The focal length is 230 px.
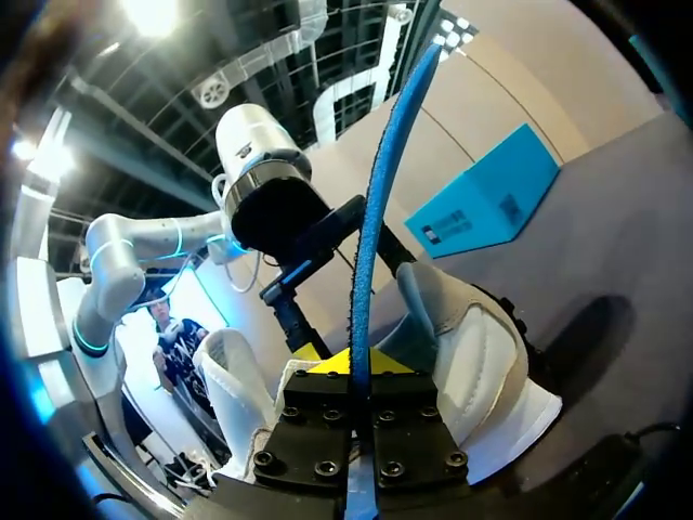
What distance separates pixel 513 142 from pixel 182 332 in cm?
200.5

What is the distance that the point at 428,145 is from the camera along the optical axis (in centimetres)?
171.5

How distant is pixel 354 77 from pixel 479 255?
5.883m

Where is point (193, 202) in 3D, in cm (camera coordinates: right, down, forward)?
(-406.1, -155.4, 422.7)

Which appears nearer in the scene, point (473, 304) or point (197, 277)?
point (473, 304)

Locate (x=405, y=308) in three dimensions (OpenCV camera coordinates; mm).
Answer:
(93, 89, 476)

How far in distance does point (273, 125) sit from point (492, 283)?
351mm

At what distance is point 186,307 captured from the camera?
4.940 ft

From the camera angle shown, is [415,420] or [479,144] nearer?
[415,420]

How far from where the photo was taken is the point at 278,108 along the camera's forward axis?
4214 mm

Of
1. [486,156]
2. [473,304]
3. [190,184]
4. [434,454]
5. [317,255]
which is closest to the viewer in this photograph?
[434,454]

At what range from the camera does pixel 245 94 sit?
338.8 centimetres

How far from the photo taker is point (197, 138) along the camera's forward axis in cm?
341.5

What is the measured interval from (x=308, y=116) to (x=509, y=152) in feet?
20.208

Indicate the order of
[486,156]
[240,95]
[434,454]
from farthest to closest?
[240,95] > [486,156] > [434,454]

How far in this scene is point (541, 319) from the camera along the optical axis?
0.149 m

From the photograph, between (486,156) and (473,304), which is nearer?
(473,304)

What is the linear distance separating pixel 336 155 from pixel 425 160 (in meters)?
0.757

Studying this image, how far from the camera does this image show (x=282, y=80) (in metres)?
3.565

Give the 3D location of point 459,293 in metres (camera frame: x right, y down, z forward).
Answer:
(0.053, 0.014, 0.115)

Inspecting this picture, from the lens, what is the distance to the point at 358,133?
5.789 feet

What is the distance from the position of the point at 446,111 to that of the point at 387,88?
468.0cm

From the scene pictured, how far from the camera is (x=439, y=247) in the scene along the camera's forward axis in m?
0.581
